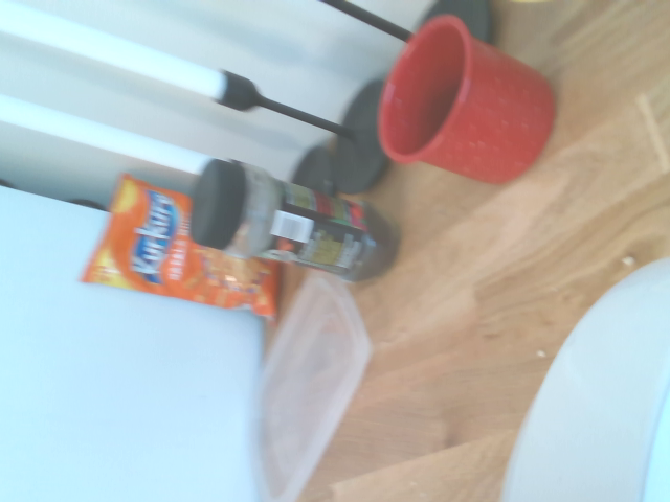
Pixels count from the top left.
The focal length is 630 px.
Is the spice jar at x=288, y=222 more distant from the camera than 70 centimetres? Answer yes or no.
No
How much distance separates the camera from point x=197, y=44? I need it in cm. Roughly is fine. Spell it out.
Fifty-nine centimetres
What's the distance from my viewpoint to the orange snack bag at x=172, y=261? I need it in cm. Roughly is fine. Spell it out.
Sixty-eight centimetres
For this image, is the camera closer to point x=384, y=298 or not, when compared with the red cup at x=471, y=99? Answer yes or no.
No
